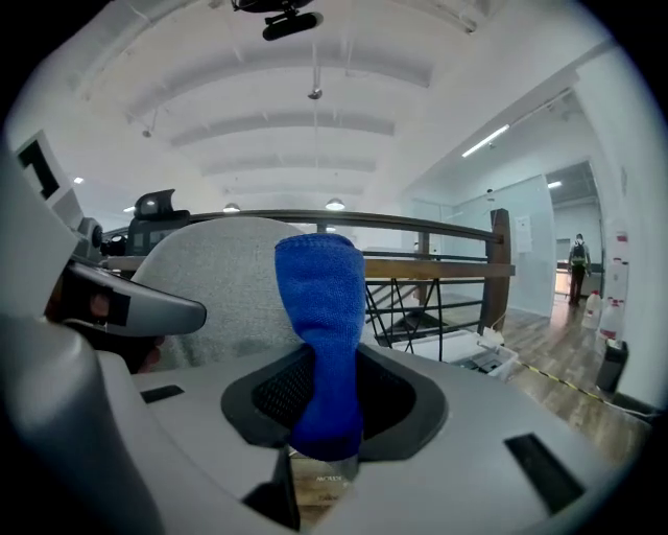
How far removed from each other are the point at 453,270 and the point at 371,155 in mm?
4535

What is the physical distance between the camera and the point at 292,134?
288.5 centimetres

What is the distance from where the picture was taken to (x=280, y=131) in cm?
275.5

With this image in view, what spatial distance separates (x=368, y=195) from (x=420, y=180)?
103.68 inches

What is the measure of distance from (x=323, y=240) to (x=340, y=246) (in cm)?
1.2

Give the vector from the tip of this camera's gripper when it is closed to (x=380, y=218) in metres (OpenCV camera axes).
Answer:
(0.274, -0.331, 0.760)

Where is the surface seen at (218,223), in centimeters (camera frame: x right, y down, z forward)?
(-13.6, -5.2, 16.0)

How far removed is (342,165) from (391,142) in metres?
1.544

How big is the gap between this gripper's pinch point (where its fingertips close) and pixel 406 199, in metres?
3.891

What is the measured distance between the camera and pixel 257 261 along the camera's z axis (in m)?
0.150

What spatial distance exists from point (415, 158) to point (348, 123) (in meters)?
1.639

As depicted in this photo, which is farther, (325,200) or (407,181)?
(325,200)

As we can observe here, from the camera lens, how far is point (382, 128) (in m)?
2.674

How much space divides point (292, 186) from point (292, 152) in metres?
1.510

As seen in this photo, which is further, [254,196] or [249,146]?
[254,196]

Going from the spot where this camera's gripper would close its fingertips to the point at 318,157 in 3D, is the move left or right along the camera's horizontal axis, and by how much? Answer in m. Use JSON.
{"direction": "left", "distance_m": 0.388}

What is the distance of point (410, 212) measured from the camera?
3.462m

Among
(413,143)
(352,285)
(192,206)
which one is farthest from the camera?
(192,206)

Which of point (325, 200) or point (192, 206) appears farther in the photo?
point (325, 200)

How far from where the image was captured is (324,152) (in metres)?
3.520

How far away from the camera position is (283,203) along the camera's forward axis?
5.869 metres

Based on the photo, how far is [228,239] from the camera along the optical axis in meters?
0.155

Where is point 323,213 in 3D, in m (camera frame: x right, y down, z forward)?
(-0.059, -0.293, 0.838)

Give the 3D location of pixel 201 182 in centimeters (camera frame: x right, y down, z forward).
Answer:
(-406.2, -262.2, 369.4)

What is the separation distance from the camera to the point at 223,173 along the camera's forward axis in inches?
151.14

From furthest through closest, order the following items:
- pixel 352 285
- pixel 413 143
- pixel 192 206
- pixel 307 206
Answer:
pixel 307 206 → pixel 192 206 → pixel 413 143 → pixel 352 285
